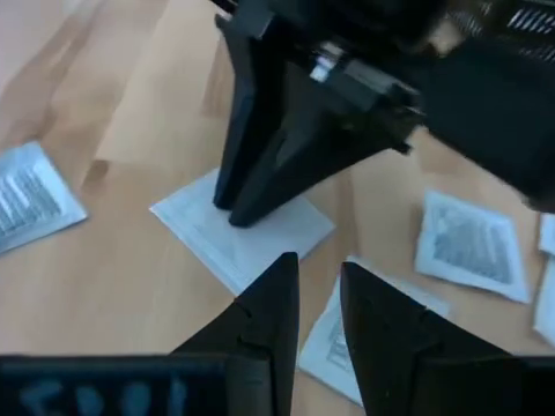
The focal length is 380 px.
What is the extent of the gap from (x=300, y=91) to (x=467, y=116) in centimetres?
7.6

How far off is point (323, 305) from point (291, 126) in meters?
0.074

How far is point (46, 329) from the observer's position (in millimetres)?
131

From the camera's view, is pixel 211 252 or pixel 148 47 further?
pixel 148 47

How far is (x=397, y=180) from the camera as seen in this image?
0.205 meters

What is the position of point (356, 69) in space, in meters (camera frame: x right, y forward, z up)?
(0.028, 0.132, 0.049)

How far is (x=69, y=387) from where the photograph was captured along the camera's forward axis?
0.036 meters

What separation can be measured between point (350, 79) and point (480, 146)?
58 millimetres

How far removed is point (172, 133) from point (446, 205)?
15.0 cm

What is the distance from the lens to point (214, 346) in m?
0.061

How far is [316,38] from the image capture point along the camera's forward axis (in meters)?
0.136

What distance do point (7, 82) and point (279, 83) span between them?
0.152 m

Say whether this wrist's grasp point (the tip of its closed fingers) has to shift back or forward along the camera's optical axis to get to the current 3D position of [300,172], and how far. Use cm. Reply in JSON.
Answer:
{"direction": "forward", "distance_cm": 4.8}

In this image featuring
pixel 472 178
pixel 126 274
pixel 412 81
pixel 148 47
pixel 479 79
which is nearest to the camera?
pixel 479 79

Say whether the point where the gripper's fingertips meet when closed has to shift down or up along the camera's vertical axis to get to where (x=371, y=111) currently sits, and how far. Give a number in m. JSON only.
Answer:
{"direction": "up", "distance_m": 0.053}

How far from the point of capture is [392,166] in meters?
0.212

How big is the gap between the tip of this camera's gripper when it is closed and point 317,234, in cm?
6.6

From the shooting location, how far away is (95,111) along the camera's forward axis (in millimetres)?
200

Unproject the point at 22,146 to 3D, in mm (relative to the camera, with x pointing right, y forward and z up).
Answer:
(-120, 177, 29)

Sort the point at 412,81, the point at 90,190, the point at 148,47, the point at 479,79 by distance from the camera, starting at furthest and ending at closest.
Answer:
the point at 148,47 → the point at 90,190 → the point at 412,81 → the point at 479,79

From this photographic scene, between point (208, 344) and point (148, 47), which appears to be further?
point (148, 47)

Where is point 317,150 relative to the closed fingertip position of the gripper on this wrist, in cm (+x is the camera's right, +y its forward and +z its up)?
(0.4, 4.2, 4.3)

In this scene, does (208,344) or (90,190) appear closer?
(208,344)

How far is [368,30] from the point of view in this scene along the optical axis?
0.127 m

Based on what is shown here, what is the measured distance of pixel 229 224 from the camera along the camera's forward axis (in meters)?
0.171

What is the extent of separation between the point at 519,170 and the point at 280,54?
0.104 m

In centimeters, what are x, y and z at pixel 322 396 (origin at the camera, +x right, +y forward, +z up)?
(1.6, 13.2, -6.7)
